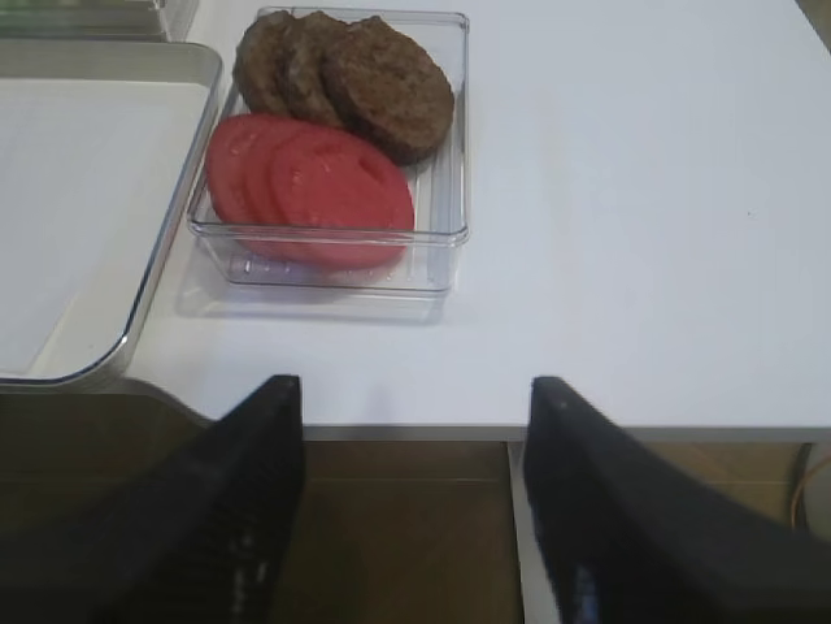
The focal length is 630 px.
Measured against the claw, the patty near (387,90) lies left.
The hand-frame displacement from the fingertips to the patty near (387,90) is 0.6 inches to the left, 1.7 inches up and 10.5 inches forward.
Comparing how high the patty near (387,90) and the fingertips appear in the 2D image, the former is higher.
